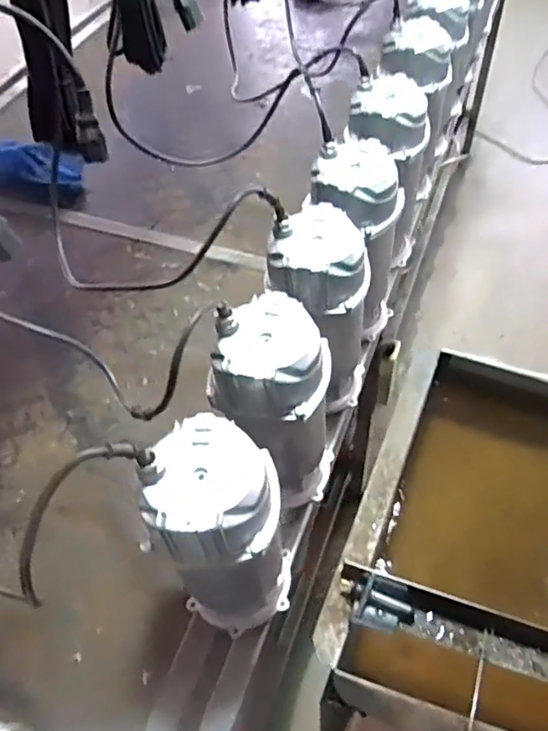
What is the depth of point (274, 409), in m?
0.680
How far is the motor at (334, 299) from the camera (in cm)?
82.5
